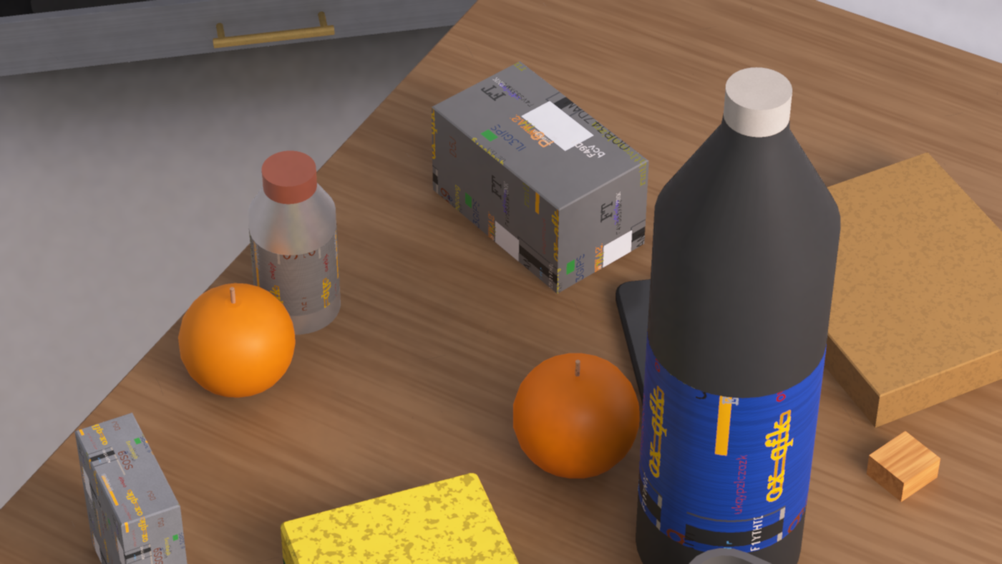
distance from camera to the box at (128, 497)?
133cm

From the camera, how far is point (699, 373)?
128cm

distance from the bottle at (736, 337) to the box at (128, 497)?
31cm

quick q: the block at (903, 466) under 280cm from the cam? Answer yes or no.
yes

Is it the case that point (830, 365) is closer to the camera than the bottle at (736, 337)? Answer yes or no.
no

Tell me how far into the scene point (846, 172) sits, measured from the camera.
164cm

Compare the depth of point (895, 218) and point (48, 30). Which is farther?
point (48, 30)

